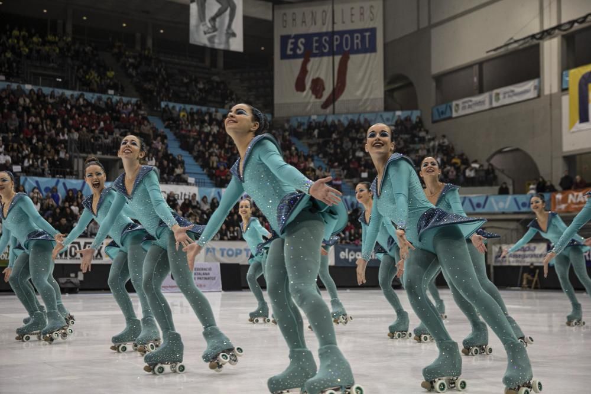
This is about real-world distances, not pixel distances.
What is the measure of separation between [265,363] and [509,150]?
31.1 m

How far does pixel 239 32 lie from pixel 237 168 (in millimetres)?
19855

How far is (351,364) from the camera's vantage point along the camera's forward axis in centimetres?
549

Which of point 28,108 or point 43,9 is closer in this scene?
point 28,108

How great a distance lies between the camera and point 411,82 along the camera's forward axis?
122ft

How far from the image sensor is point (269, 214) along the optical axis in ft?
13.3

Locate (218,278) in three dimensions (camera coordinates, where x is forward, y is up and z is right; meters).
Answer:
(21.00, -2.64, -2.49)

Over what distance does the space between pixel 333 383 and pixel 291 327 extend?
24.3 inches

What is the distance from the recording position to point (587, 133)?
2617 cm

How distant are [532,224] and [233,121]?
284 inches

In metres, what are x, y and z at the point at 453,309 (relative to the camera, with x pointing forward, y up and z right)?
(13.50, -2.33, 3.29)

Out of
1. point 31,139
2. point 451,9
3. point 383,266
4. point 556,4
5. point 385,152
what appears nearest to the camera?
point 385,152

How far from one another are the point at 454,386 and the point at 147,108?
97.2 feet

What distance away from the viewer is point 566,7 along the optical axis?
2750 centimetres

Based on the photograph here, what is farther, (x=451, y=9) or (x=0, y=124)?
(x=451, y=9)

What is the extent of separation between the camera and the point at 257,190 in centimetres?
408

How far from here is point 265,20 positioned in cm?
3547

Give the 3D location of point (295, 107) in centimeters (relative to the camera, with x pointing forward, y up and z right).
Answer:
(3497, 480, 2)

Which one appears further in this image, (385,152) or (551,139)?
(551,139)

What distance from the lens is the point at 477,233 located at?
6.43 m

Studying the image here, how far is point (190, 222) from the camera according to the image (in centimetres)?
562

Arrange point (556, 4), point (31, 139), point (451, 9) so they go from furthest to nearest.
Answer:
point (451, 9)
point (556, 4)
point (31, 139)

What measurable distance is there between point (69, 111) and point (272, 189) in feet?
76.8
